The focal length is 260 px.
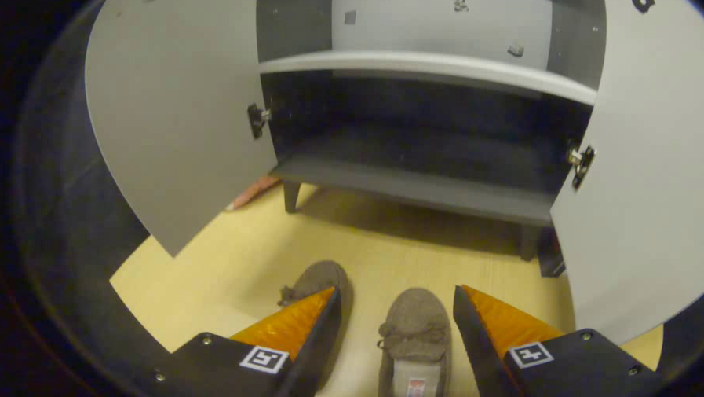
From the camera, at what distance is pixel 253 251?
0.793 m

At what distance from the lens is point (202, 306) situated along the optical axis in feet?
1.983

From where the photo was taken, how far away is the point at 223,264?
74.6 centimetres

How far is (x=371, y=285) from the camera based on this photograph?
65.3 centimetres

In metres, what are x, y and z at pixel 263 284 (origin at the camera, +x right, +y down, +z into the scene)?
(-0.270, 0.286, 0.679)

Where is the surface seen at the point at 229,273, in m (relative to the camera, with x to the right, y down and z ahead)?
(-0.401, 0.271, 0.714)

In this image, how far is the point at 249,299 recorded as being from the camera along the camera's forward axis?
2.084ft

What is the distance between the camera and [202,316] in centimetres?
57.6

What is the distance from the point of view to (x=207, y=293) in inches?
25.53

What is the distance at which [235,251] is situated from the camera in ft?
2.608

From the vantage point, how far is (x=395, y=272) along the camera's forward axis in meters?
0.682
